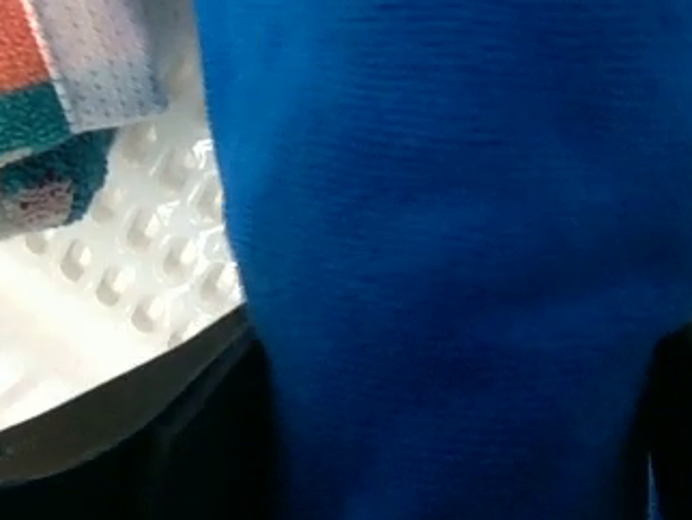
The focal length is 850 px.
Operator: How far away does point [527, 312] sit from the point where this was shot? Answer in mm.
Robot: 90 mm
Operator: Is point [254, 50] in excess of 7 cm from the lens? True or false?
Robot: True
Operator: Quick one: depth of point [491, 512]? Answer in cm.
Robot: 10 cm
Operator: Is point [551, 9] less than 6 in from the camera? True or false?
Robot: True
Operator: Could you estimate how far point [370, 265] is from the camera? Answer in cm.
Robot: 9 cm
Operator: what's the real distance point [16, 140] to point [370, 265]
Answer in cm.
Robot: 6 cm
